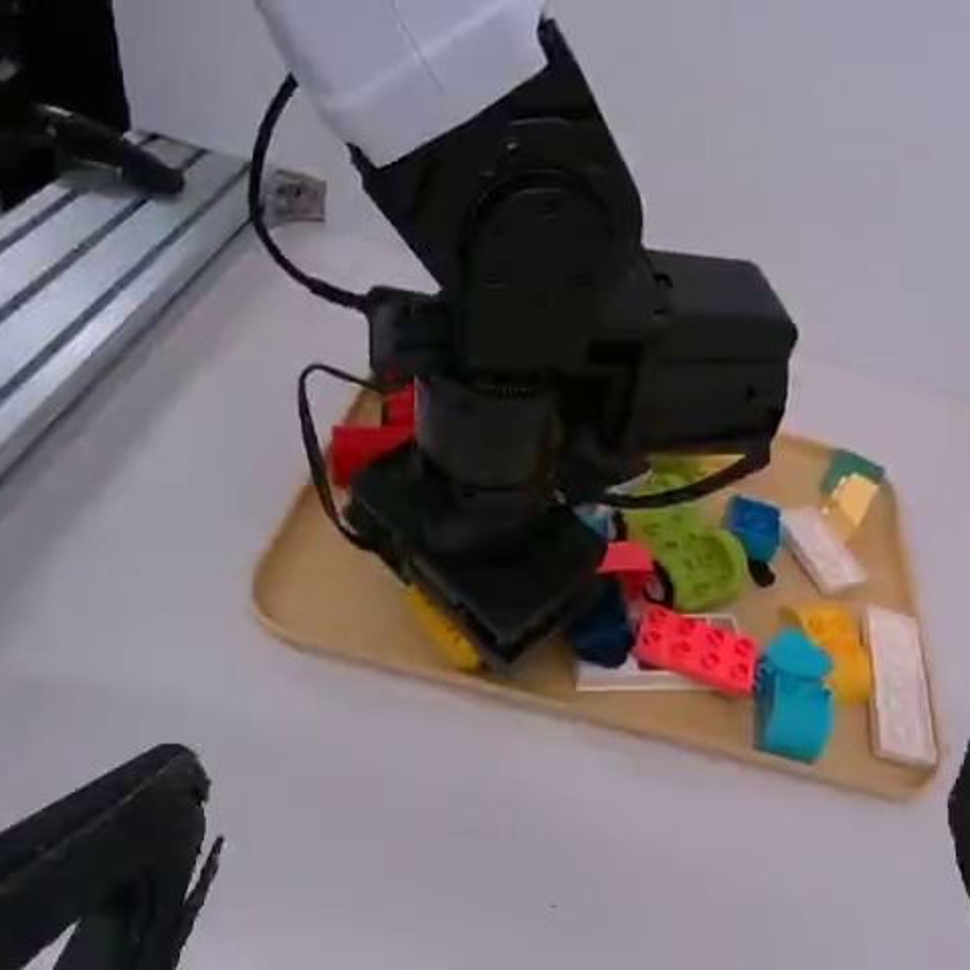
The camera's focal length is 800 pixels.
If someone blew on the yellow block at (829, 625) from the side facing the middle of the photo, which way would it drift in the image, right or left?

right

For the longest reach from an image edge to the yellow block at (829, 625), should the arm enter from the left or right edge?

left

